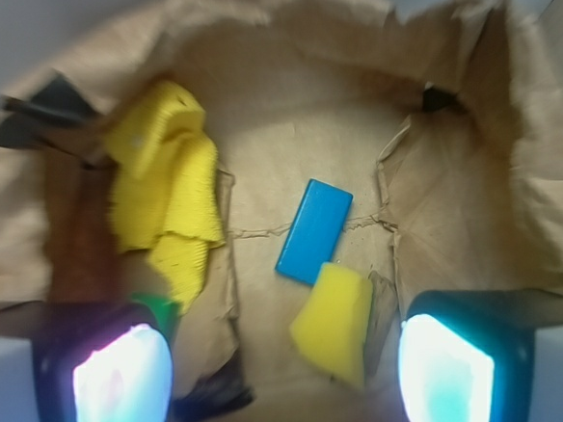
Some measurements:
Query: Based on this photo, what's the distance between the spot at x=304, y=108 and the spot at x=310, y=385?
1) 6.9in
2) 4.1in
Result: 1) 6.9in
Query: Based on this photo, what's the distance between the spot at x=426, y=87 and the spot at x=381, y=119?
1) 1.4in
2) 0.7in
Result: 1) 1.4in
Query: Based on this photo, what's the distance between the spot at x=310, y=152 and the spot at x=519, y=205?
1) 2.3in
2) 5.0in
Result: 2) 5.0in
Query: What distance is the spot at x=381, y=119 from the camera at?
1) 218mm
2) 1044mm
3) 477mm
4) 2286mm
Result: 1) 218mm
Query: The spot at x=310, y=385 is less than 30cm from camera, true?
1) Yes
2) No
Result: 1) Yes
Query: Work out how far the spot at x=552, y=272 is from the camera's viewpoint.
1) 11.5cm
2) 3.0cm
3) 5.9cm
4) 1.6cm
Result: 1) 11.5cm
